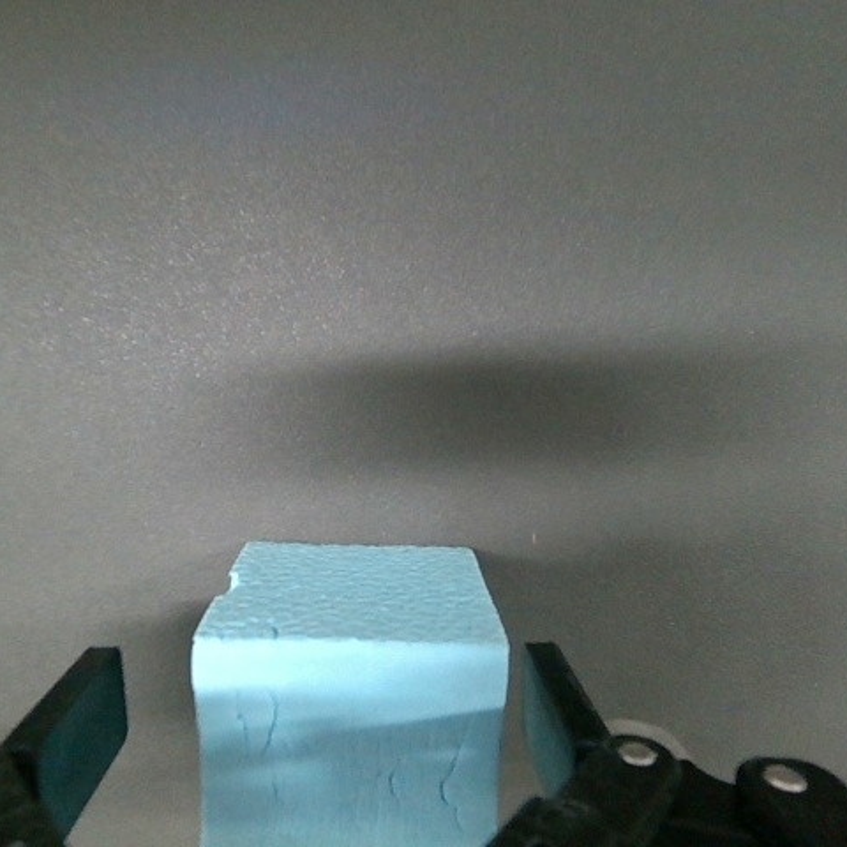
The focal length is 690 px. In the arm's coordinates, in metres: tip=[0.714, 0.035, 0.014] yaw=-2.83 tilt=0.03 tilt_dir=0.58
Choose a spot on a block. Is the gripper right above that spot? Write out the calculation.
Block: pixel (350, 666)
Where the gripper would land: (326, 689)
Offset right in the image ≈ 0.009 m
Offset up in the image ≈ 0.025 m
Image right, in the arm's axes = (cos(yaw), sin(yaw)) = (cos(-2.83), sin(-2.83)) = (-0.952, -0.307)
Image up, in the arm's axes = (-sin(yaw), cos(yaw)) = (0.307, -0.952)
Move = offset right × image right + offset up × image up = 0.009 × (-0.952, -0.307) + 0.025 × (0.307, -0.952) = (-0.001, -0.027) m
New position = tip + move = (0.714, 0.035) + (-0.001, -0.027) = (0.713, 0.008) m
Length of the move = √((-0.001)² + (-0.027)²) = 0.027 m
Lined up (within 0.02 m)? 0.027 ≥ 0.02, so no
